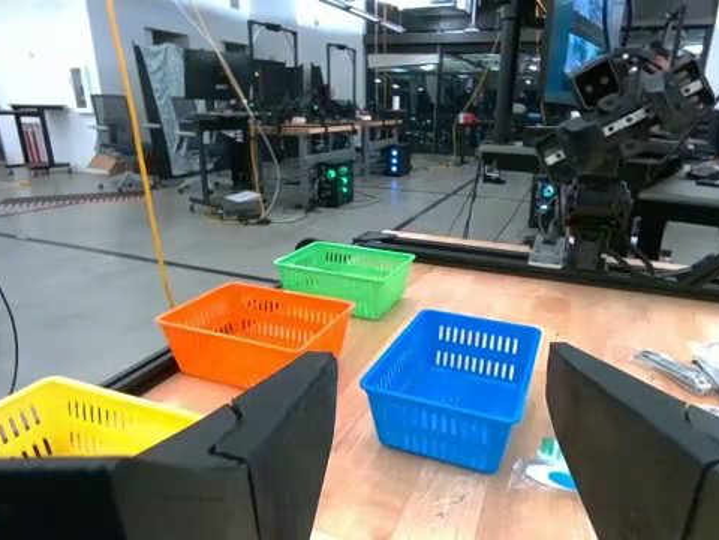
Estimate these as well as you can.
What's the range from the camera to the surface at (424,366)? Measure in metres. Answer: 0.458 m.
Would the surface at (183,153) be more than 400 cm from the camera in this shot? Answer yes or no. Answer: Yes.
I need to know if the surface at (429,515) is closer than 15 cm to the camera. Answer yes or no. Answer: No.
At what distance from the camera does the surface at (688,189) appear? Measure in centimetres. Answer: Around 109.1 cm.
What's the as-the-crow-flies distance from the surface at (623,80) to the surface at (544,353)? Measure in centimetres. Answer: Close to 32.2 cm.
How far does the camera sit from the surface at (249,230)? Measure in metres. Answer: About 4.173 m.
